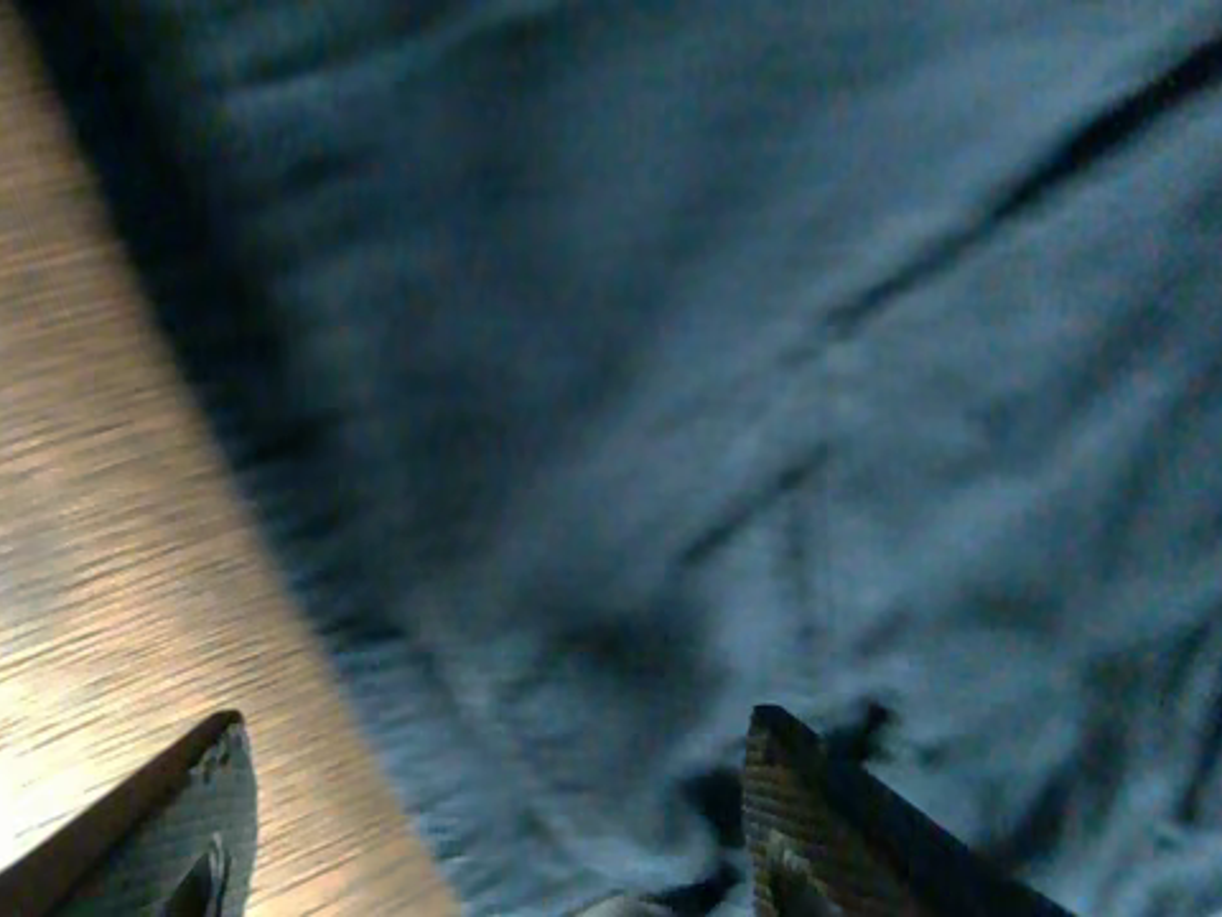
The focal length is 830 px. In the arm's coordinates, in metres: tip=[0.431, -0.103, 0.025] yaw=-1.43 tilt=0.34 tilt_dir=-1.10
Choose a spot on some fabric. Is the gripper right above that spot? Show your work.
Fabric: at (742, 327)
Going straight down, the gripper lands at: (424, 605)
Error right in the image ~ 0.051 m
Error up in the image ~ 0.040 m
Image right, in the arm's axes = (cos(yaw), sin(yaw)) = (cos(-1.43), sin(-1.43)) = (0.140, -0.990)
Image up, in the arm's axes = (-sin(yaw), cos(yaw)) = (0.990, 0.140)
Move = error right * image right + error up * image up = 0.051 * (0.140, -0.990) + 0.040 * (0.990, 0.140) = (0.047, -0.045) m
Target = tip + move = (0.431, -0.103) + (0.047, -0.045) = (0.478, -0.148) m
Distance to move = sqrt(0.047**2 + (-0.045)**2) = 0.065 m
Lined up (within 0.02 m)? 0.065 >= 0.02, so no
